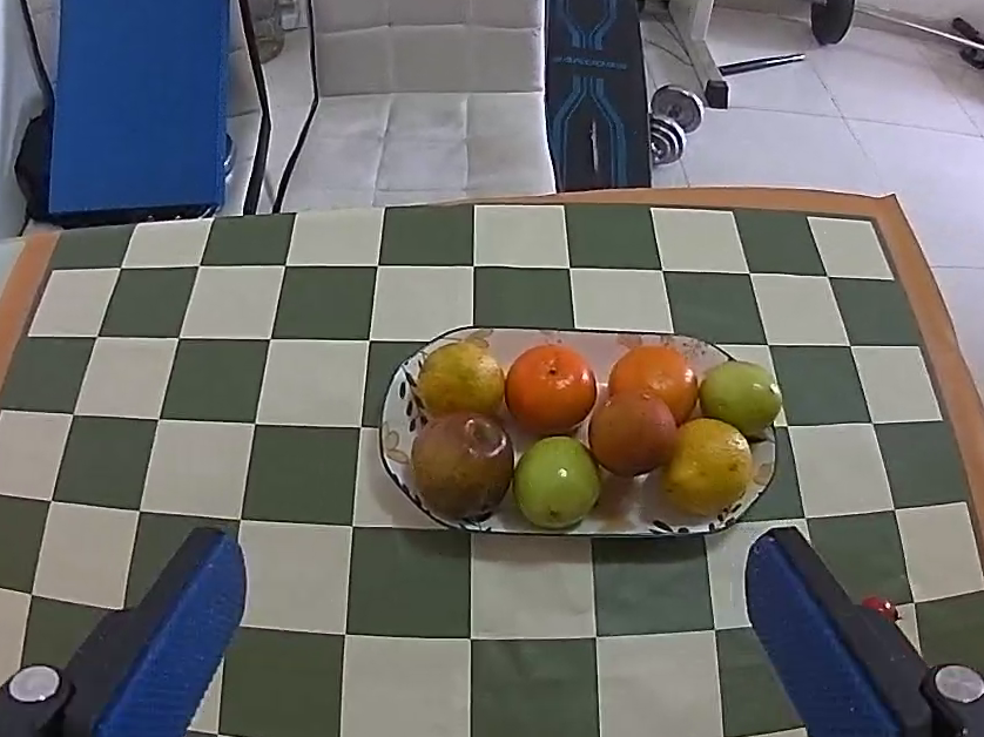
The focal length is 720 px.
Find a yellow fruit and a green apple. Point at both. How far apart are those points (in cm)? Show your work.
Yellow fruit: pixel (710, 468), depth: about 42.5 cm
Green apple: pixel (554, 484), depth: about 42.4 cm
Offset in the image plane: about 9.8 cm
Depth offset = 42.5 - 42.4 = 0.1 cm
Total distance = sqrt(offset in the image plane^2 + depth offset^2) = sqrt(9.8^2 + 0.1^2) = 9.8 cm
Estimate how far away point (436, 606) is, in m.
0.435
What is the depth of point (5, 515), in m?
0.449
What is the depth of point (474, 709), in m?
0.397
